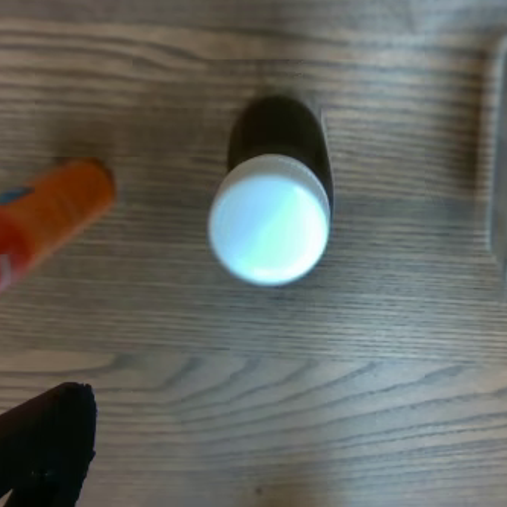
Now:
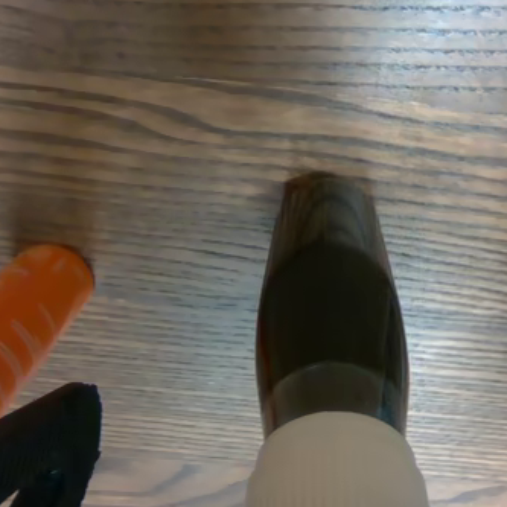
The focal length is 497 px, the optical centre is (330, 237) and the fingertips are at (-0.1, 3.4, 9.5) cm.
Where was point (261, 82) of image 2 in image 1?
[232, 22]
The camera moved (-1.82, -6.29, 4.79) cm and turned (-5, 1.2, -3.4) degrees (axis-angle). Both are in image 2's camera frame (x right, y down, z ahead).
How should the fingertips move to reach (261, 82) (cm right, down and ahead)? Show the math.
Same point in image 1: (232, 22)
Lens distortion: small
With the camera's turn undone = (232, 22) rotated by (5, -1.2, 3.4) degrees = (231, -39)
Disparity in y = -39 - 82 = -121 px
Pixels from centre = -39 - 237 = -276 px
Depth = (focal length * move down - pixels from centre * move ahead) / disparity = (497 * (-6.29) - (-276) * 4.79) / (-121) = (-3126.13 - (-1322.04)) / (-121) = -1804.09 / (-121) = 14.9 cm
Right of the camera = (x - centre x) * depth / focal length = (261 - 330) * 14.9 / 497 = -2.1 cm
Down from the camera = (y - centre y) * depth / focal length = (82 - 237) * 14.9 / 497 = -4.6 cm
From the fingertips = (right, down, depth) - fingertips = (-2.1, -4.6, 14.9) - (-0.1, 3.4, 9.5) = (-2.0, -8.0, 5.4) cm
Is that point where the fingertips would close? no
